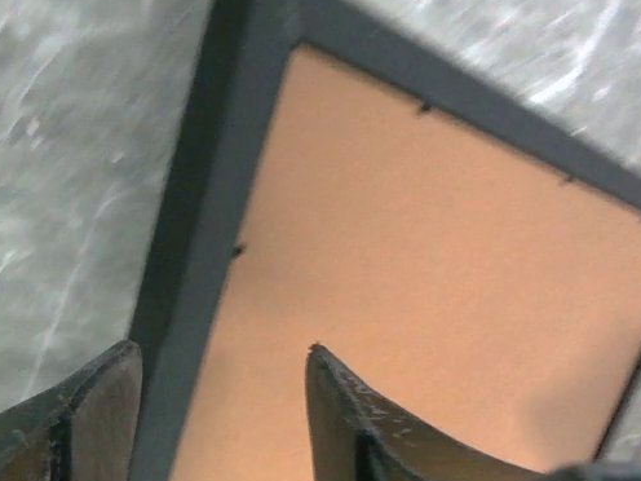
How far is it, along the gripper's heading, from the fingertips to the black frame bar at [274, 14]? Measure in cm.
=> About 8.6 cm.
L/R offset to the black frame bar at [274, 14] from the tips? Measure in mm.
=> 14 mm to the right, approximately.
